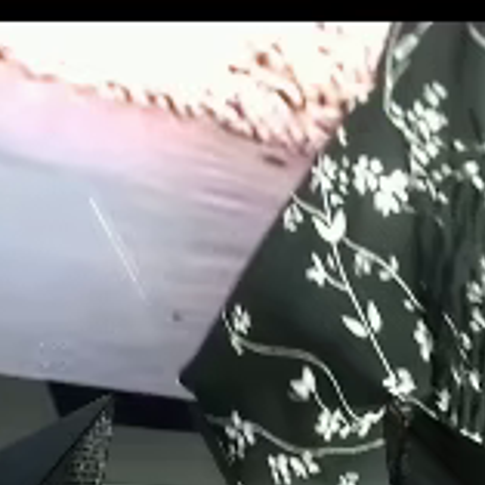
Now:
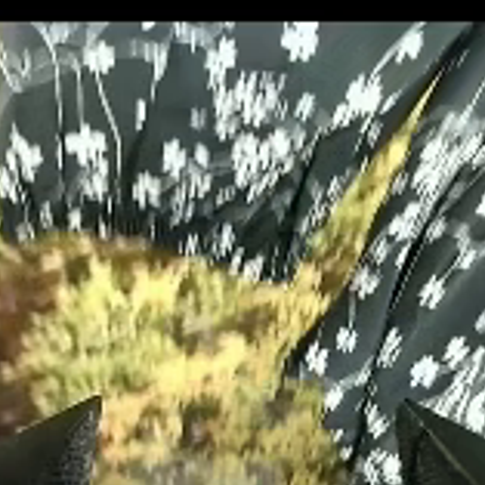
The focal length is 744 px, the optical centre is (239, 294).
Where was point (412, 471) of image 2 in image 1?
on the gripper
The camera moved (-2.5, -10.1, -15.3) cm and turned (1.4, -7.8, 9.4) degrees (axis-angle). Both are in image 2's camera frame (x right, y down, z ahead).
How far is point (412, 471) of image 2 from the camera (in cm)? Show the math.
Same point in image 1: it moves with the camera, so can't triangulate
Depth by eye ≈ 11.4 cm
